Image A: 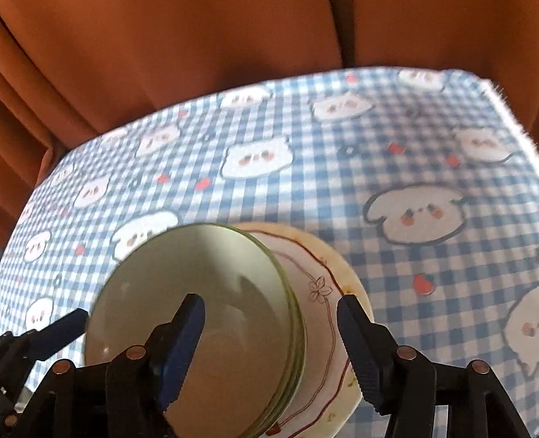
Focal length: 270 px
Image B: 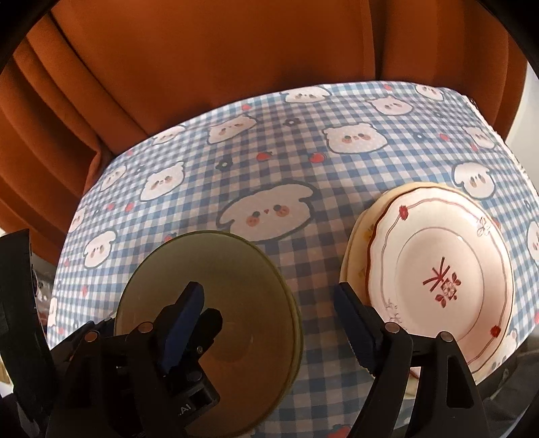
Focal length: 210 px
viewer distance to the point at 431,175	21.6 centimetres.
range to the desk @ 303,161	27.5 centimetres.
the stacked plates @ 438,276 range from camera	13.8 centimetres.
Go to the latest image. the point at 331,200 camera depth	23.3 centimetres.
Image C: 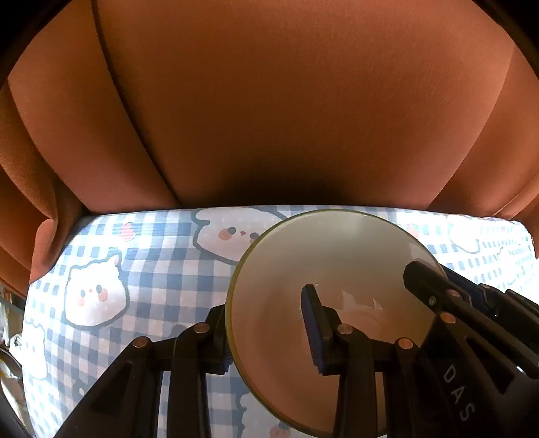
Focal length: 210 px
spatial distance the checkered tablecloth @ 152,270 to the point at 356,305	18.3 centimetres.
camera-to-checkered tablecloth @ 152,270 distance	17.6 centimetres.
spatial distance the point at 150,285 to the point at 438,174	34.7 centimetres.
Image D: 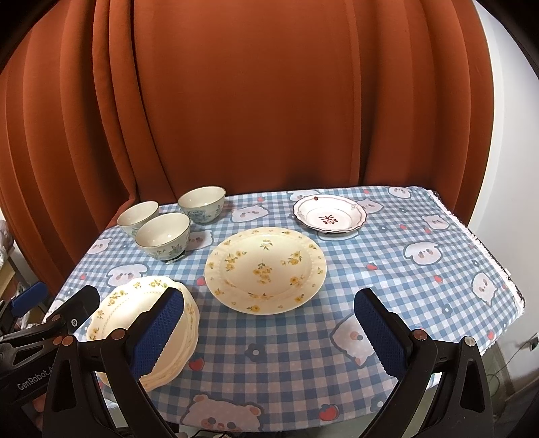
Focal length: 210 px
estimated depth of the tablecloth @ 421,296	28.3 centimetres.
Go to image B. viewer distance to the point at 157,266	13.2 centimetres.
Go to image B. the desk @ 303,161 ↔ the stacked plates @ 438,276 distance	22.0 centimetres.
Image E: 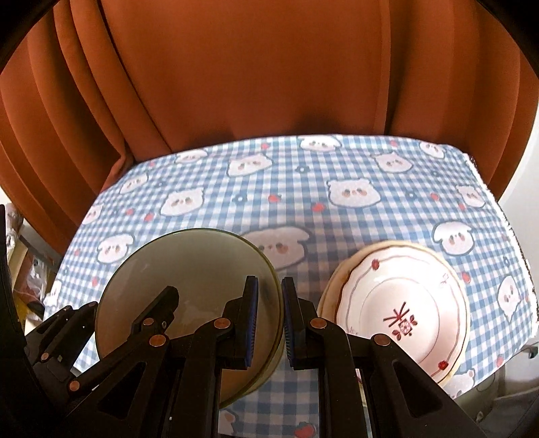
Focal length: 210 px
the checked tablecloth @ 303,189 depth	37.3 centimetres.
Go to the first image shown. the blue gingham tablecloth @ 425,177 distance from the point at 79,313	36.7 centimetres.
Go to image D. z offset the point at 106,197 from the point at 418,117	10.6 centimetres.
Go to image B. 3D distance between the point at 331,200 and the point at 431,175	16.1 centimetres.
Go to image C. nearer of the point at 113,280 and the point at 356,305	The point at 356,305.
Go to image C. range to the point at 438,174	19.0 centimetres.
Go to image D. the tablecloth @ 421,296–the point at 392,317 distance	31.3 centimetres.
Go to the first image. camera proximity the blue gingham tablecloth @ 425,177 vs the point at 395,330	The point at 395,330.
